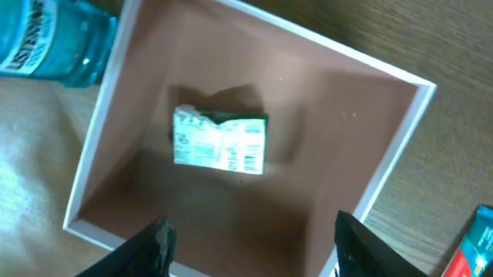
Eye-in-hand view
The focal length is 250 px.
1. Compare the toothpaste tube and the teal bottle: which one is farther from the gripper's fingertips?
1. the teal bottle
2. the toothpaste tube
2
2. The container at <211, 55> right of jaws?
1. Yes
2. No
2
3. In screen terms, is the container at <211, 55> up or down from the toothpaste tube?
1. up
2. down
1
4. moving the gripper 30 centimetres forward: do the fingertips end up short of the container at <211, 55>?
1. Yes
2. No
2
